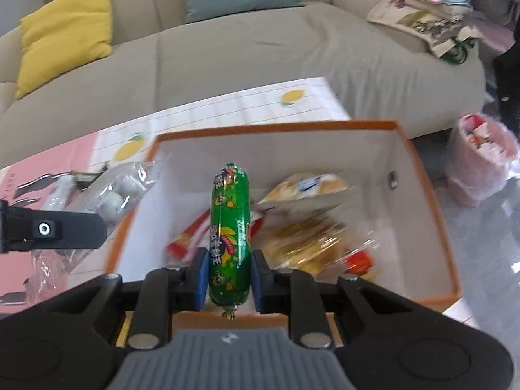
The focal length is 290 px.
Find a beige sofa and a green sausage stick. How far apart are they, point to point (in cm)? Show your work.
Beige sofa: at (235, 53), depth: about 70.8 cm
Green sausage stick: at (229, 233), depth: about 13.8 cm
Gap in the image plane: about 37.1 cm
Depth gap = 70.8 - 13.8 = 57.0 cm
Straight-line distance = sqrt(gap in the image plane^2 + depth gap^2) = sqrt(37.1^2 + 57.0^2) = 68.0 cm
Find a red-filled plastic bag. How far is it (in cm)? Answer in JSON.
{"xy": [482, 158], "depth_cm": 56.9}
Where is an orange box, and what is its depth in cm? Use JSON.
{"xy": [431, 197], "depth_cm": 22.6}
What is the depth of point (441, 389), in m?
0.034
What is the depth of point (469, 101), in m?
0.670
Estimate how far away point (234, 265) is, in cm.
12.9
